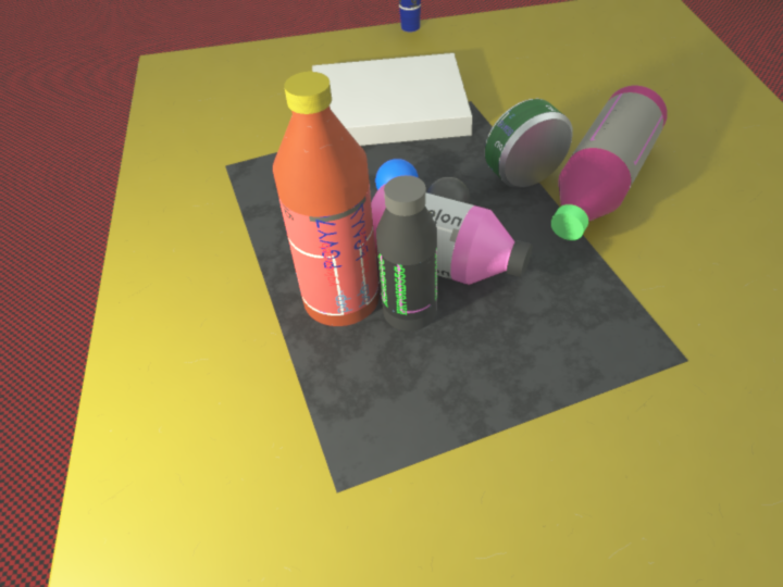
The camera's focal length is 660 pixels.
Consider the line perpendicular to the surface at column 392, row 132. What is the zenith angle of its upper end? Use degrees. 90°
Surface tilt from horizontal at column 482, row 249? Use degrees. 56°
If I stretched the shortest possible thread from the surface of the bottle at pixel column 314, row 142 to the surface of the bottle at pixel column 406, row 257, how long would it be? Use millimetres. 6 millimeters
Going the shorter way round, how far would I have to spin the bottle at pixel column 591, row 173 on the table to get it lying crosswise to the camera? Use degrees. 59°
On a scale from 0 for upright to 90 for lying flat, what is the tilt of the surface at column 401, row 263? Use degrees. 0°
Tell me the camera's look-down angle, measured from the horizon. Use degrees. 49°
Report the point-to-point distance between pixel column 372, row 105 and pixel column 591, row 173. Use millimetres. 269 millimeters
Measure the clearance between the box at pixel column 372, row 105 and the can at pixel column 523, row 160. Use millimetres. 73 millimeters
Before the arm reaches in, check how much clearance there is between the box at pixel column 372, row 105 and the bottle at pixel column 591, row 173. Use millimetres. 124 millimeters
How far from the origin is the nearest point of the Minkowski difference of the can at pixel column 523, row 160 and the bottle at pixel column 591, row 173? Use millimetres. 7 millimeters
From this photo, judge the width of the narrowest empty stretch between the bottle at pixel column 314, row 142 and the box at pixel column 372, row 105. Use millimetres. 185 millimeters
